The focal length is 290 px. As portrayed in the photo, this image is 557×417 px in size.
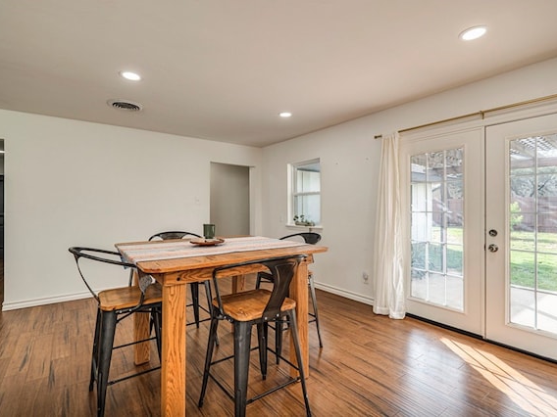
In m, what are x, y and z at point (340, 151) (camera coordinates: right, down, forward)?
(0.87, -0.80, 4.14)

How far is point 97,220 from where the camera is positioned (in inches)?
161

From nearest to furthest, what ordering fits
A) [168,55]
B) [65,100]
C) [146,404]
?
[146,404] < [168,55] < [65,100]

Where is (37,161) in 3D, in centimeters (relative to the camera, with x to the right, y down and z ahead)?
(-304, -60, 371)

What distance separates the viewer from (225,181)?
6.86 m

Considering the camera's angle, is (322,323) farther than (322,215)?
No

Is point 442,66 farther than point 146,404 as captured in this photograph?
Yes

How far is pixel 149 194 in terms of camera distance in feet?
14.7

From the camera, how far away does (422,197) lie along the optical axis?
3.23m

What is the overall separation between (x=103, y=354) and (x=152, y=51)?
2093mm

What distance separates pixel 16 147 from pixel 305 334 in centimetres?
406

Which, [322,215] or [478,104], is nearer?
[478,104]

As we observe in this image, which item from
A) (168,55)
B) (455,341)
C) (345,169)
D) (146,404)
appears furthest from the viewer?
(345,169)

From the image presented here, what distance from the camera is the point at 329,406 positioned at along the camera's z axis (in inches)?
71.0

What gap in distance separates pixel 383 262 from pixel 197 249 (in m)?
2.18

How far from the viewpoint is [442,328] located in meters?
2.99

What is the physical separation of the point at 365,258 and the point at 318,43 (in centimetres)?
261

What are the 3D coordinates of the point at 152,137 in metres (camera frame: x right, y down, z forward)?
(-1.94, -1.09, 4.52)

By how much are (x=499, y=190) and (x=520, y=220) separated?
30cm

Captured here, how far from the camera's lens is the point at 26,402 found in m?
1.83

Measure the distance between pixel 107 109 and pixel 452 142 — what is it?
385cm

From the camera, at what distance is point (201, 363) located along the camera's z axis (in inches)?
90.6

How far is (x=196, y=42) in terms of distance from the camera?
210 centimetres
